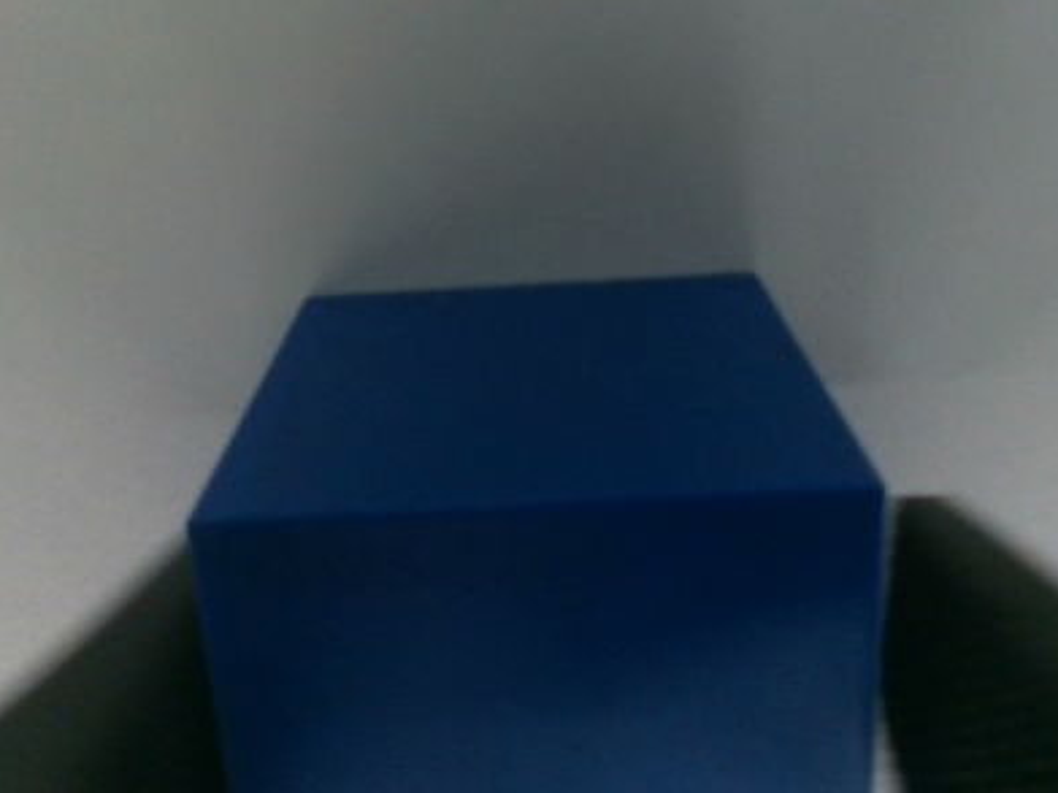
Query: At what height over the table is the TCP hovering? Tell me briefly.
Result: I'd estimate 1.2 inches.
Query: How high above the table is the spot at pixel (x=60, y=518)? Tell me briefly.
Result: Its height is 0.0 inches.
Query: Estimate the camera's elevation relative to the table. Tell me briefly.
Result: The camera is at 5.2 inches.
